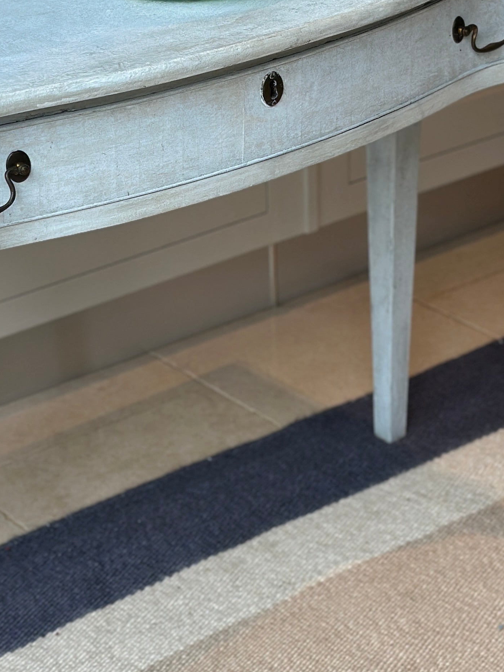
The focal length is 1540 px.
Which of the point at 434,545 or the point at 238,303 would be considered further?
the point at 238,303

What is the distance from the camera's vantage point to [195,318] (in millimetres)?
2298

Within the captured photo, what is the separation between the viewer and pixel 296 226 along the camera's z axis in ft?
7.45

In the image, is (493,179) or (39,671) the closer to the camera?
(39,671)

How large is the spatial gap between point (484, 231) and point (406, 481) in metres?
0.80

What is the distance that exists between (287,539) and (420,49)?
0.69 metres

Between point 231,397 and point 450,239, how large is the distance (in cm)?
63

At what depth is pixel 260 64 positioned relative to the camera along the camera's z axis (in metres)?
1.21

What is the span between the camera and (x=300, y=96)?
1.25 metres

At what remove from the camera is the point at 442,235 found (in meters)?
2.57

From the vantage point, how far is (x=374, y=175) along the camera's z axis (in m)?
1.85

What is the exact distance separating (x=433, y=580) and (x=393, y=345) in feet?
1.11

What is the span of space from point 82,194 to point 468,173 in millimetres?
1375

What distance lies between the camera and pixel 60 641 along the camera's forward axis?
1654 millimetres

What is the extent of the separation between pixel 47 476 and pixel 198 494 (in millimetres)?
201

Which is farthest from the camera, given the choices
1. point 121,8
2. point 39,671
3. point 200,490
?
point 200,490

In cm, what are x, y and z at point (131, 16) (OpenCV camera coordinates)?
(-10, -26, 122)

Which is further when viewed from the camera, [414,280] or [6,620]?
[414,280]

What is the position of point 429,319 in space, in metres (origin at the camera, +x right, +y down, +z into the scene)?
(0.27, -0.02, 2.33)

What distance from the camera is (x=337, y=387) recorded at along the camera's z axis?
216 cm

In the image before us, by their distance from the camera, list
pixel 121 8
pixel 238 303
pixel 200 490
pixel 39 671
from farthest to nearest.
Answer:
pixel 238 303, pixel 200 490, pixel 39 671, pixel 121 8

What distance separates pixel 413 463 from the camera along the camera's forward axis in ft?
6.44

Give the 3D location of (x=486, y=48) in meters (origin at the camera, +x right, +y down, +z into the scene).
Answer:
(0.21, -0.26, 1.41)
